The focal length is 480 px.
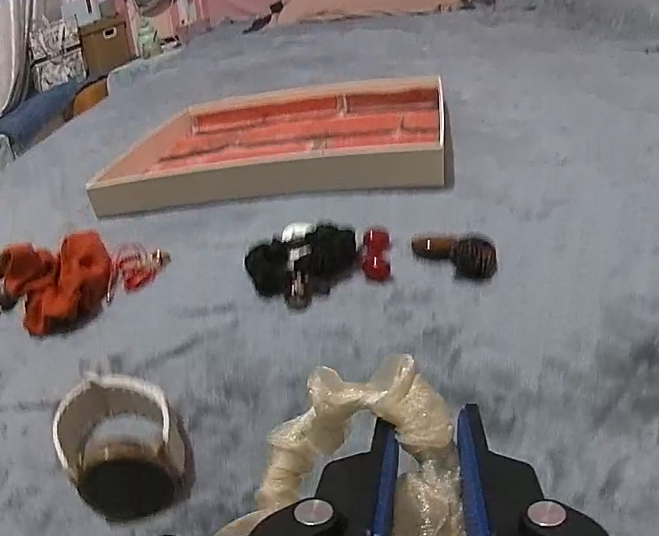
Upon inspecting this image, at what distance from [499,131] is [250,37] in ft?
3.872

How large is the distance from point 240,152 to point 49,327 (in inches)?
11.09

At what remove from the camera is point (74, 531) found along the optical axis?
0.561 ft

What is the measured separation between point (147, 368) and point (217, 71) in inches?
34.72

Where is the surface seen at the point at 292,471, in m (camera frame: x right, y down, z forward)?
(-0.010, 0.049, 0.111)

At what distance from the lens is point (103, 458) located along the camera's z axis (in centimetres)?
16.5

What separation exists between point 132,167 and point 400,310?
1.245ft

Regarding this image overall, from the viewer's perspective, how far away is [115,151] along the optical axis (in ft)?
2.095

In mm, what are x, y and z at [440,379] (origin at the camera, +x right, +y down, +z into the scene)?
(50, 51, 211)

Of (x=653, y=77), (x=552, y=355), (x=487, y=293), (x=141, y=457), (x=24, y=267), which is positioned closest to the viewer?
(x=141, y=457)

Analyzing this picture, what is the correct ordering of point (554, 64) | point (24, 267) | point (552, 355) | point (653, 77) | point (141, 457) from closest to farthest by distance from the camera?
1. point (141, 457)
2. point (552, 355)
3. point (24, 267)
4. point (653, 77)
5. point (554, 64)

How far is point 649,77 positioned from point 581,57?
18.8 cm

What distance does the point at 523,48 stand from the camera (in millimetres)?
807

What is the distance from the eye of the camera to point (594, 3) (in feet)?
3.317

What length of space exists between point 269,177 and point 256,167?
1.4 centimetres

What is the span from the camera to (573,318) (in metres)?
0.224

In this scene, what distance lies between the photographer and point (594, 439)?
0.168 metres

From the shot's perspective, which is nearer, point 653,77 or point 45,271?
point 45,271

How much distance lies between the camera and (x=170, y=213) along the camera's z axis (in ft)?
1.345

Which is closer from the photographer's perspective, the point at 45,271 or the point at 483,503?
the point at 483,503

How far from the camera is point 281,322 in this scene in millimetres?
259

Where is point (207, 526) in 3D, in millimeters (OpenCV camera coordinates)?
(-53, 101, 171)
